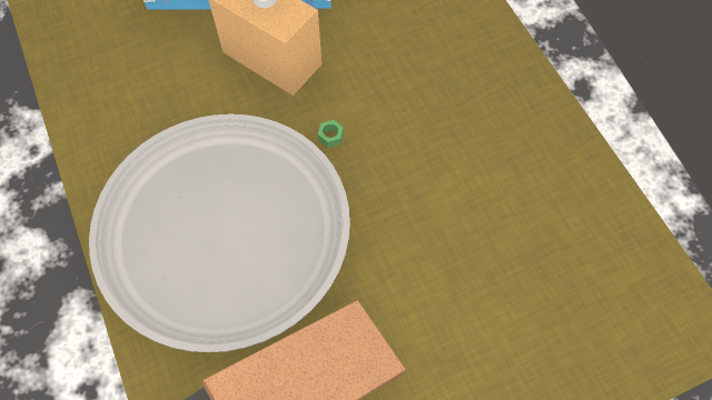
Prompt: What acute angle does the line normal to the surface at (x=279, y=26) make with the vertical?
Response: 0 deg

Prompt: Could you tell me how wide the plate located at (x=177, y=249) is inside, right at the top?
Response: 15.7 cm

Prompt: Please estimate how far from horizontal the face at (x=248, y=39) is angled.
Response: 90 deg

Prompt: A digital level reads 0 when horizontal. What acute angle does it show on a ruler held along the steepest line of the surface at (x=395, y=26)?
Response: 0 deg

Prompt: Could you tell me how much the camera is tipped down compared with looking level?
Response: 64 deg

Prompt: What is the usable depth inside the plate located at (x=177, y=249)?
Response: 1.2 cm

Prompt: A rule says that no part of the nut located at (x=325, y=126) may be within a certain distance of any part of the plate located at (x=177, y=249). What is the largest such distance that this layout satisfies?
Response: 1.1 cm

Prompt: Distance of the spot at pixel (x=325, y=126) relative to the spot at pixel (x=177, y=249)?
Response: 13.0 cm

